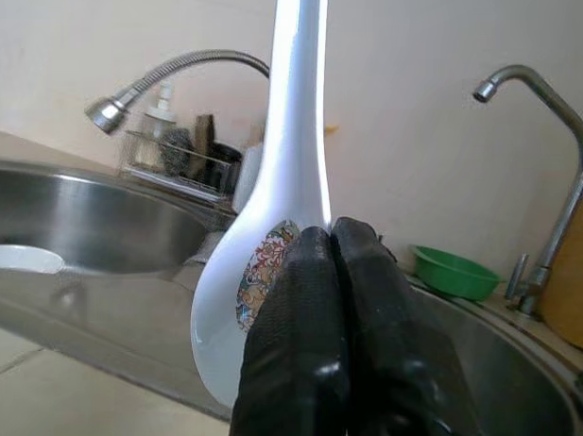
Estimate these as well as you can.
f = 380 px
Operator: Determine the additional camera distance of the point at (117, 373) over the point at (205, 311). A rough figure will do. Tell me briefly.
Robot: Something like 128 mm.
Operator: distance from camera to the point at (461, 274)? A rough figure will do. Tell me briefly.
Robot: The camera is 579 mm from the point at (461, 274).
Operator: How far is the point at (510, 354) from where the picture was taken? A rough figure will do. Tell me briefly.
Robot: Estimated at 489 mm.
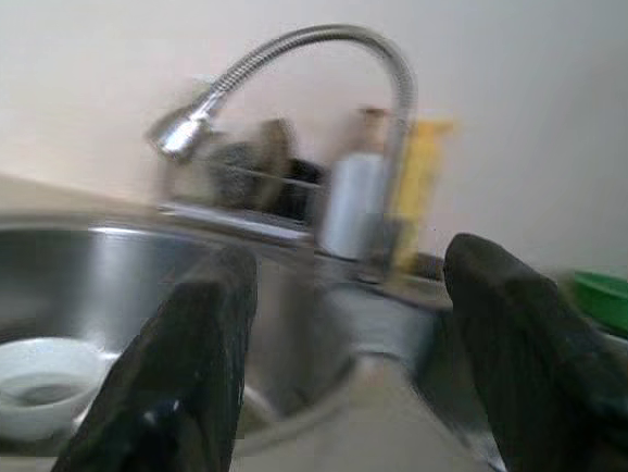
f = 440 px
Operator: distance from camera to the point at (189, 319)? A rough figure will do. Tell me briefly.
Robot: The camera is 66 mm from the point at (189, 319).
Operator: How far is the point at (539, 324) from where the picture was taken? A rough figure will do. Tell me briefly.
Robot: Estimated at 64 mm.
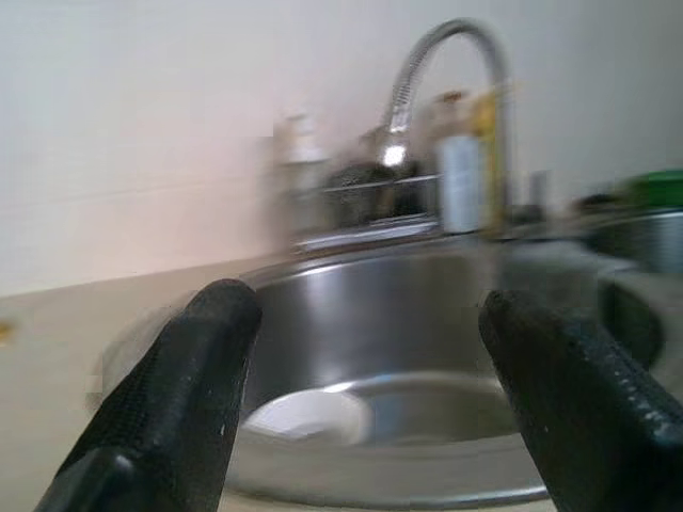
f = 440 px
Operator: distance from camera to the point at (257, 140)? A rough figure will do. Tell me briefly.
Robot: The camera is 586 mm from the point at (257, 140).
Operator: How far is the point at (392, 363) from where the picture was taken? A rough figure will do. Tell me briefly.
Robot: Estimated at 542 mm.
